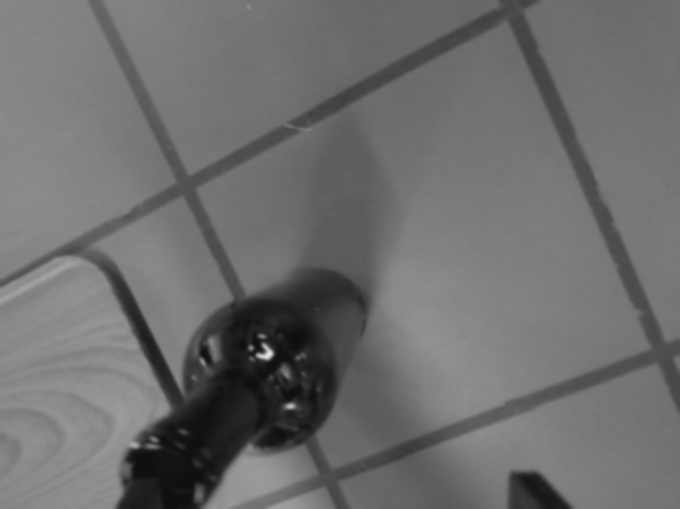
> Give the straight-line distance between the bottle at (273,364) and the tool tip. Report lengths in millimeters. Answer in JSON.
{"result_mm": 78}
